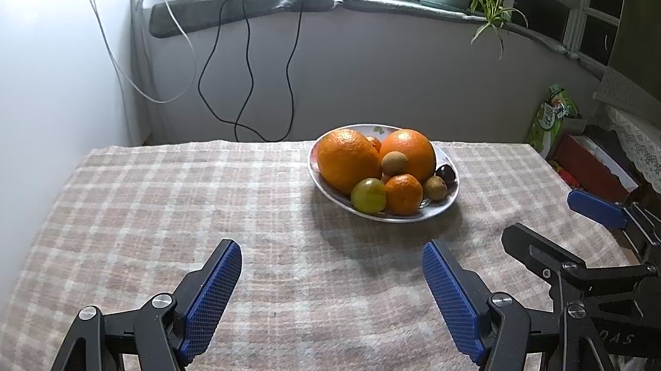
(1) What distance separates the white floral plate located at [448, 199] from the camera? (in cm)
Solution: Depth: 28.5 centimeters.
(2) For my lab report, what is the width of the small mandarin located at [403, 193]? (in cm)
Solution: Probably around 3.6 centimeters.
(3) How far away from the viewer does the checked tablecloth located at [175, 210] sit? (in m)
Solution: Its depth is about 0.282 meters.
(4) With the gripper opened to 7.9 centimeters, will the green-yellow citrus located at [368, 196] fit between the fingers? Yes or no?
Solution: Yes
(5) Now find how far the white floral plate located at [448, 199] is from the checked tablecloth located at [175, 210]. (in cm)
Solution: It's about 30.0 centimeters.
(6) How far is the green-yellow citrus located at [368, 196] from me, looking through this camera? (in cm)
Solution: 25.4 centimeters from the camera.
